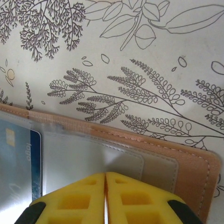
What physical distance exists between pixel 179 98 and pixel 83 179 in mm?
54

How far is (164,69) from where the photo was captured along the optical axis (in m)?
0.076

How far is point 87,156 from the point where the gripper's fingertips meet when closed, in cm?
1.6

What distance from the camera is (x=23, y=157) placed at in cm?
11.9

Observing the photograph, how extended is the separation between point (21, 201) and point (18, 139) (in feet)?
0.157

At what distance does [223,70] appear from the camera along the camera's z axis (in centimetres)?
6.8

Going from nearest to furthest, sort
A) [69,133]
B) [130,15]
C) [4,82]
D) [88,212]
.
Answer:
[88,212]
[130,15]
[69,133]
[4,82]

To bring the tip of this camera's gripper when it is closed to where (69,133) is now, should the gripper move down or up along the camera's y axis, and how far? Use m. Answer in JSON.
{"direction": "up", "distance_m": 0.024}

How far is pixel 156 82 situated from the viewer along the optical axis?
0.079m

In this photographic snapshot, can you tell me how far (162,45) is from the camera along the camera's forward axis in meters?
0.075

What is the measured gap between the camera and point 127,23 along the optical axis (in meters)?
0.080

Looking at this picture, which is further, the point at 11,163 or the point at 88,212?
the point at 11,163

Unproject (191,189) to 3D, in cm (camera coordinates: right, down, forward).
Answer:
(3.4, 3.3, 7.8)

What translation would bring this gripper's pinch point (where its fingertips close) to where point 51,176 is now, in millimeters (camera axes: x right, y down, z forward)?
(-34, 4, 18)

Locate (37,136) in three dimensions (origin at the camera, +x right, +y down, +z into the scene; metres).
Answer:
(-0.046, 0.015, 0.111)

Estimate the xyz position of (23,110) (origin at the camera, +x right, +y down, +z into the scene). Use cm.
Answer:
(-5.8, -0.1, 11.7)

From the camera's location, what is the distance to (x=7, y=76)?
12.1 centimetres

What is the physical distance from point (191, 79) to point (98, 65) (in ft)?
0.139

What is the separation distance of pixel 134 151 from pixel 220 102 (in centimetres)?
4.1

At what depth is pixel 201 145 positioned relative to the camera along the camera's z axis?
0.075 metres

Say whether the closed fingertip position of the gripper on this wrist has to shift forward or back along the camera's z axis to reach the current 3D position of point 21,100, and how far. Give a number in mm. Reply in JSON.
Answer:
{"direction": "forward", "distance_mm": 25}

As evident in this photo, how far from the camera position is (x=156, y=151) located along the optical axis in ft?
0.270

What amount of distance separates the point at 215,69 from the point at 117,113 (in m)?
0.044

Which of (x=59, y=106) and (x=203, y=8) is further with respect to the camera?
(x=59, y=106)

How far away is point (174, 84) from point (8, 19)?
0.356 ft

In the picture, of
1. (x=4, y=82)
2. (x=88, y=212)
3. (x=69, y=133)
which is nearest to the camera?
(x=88, y=212)

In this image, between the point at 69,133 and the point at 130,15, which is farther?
the point at 69,133
